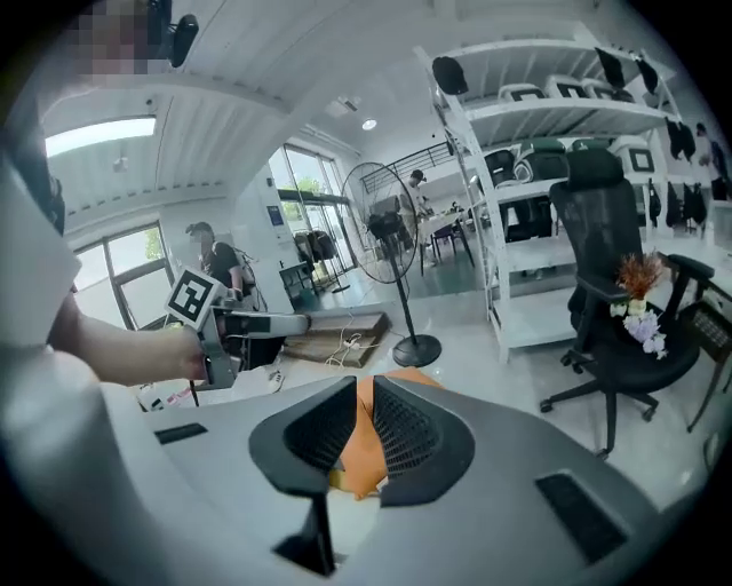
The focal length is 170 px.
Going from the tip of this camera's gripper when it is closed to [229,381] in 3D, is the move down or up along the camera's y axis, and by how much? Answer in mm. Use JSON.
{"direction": "down", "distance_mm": 68}

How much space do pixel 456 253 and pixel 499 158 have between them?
2211mm

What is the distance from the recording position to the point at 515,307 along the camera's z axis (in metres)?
1.14

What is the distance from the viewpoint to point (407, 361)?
4.325ft

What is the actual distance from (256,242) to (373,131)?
6.72 metres

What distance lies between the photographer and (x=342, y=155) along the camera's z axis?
18.925 feet

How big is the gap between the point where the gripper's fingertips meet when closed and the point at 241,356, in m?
0.20

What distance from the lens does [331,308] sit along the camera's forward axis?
7.985 ft

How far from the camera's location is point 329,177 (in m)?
5.72

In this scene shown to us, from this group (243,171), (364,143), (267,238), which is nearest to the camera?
(243,171)

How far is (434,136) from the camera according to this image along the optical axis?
16.457 ft

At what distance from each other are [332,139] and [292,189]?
3.19m

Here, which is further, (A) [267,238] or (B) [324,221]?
(B) [324,221]

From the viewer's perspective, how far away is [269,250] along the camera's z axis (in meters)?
3.14

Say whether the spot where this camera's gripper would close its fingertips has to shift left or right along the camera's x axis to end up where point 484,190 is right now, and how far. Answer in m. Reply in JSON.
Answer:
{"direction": "right", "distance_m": 0.605}

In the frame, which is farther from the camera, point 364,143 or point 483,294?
point 364,143

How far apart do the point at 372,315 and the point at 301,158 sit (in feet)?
18.49

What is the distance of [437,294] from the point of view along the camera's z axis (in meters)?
1.69

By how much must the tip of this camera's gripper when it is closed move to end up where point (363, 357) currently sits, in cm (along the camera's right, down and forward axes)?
(0.4, 55.1, 137.2)

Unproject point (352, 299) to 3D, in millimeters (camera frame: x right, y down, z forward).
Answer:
(-157, 137, 2538)

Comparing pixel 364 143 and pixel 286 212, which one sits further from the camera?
pixel 364 143

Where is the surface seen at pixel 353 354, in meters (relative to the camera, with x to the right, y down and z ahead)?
(-0.087, 0.589, 1.522)

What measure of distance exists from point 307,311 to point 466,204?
260.55 inches

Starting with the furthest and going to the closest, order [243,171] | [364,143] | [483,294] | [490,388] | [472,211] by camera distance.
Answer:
[364,143] > [243,171] > [483,294] > [472,211] > [490,388]

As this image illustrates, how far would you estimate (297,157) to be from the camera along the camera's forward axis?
4472 mm

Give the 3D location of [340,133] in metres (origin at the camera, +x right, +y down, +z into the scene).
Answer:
(-0.896, -6.073, 5.289)

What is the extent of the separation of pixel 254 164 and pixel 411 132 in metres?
6.49
